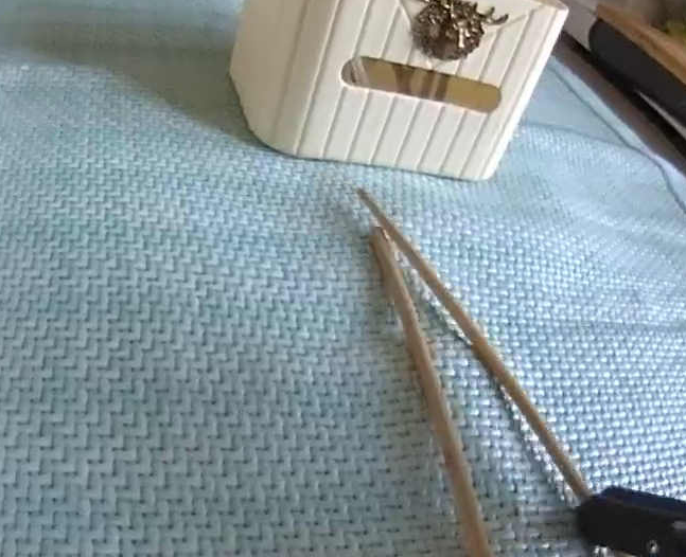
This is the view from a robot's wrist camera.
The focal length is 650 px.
1. What distance separates the surface at 262,230 from the camera? Use centimeters.
30.8
2. Between the surface at 648,241 and the surface at 356,499, what's the distance? Use centimeters.
34.5
3. How far apart, point to point, are the surface at 262,230 and the surface at 221,108? Use centimeters.
12.2
4. What's the camera depth reading for the surface at 372,556? Use centimeters.
19.7
5. Which is farther out, the surface at 648,241 or the surface at 356,499?
surface at 648,241
6. Camera-to-surface at 221,108 range? Use centimeters.
39.1
7. I want to know how far the surface at 128,248 is from the camera. Use centimeters.
27.1
8. Work out how far the surface at 338,222 is from the camera's viewpoint. Use centimeters.
32.8
